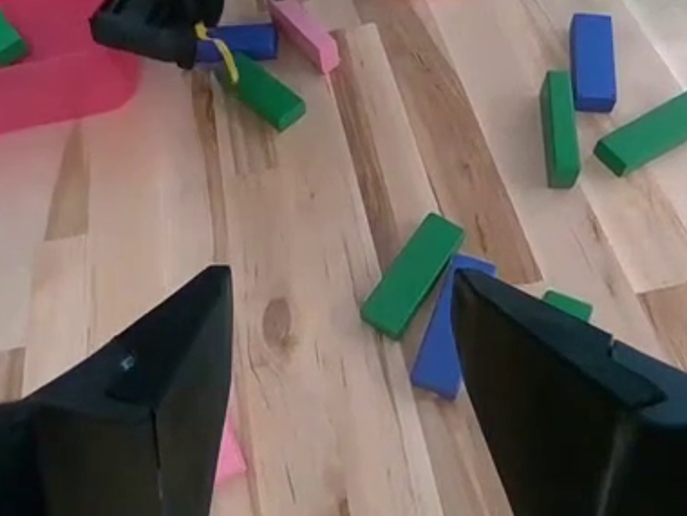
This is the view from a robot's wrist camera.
> If the arms must not cross, with one working from the image's left and the other from its right, which object goes to the right arm, the blue block located at (592,28) or the green block located at (391,306)?
The blue block
> The arm sets a ruler down so it separates the green block located at (391,306) from the blue block located at (592,28). Which side of the ruler is the green block located at (391,306) on in the image, right or left?
Left
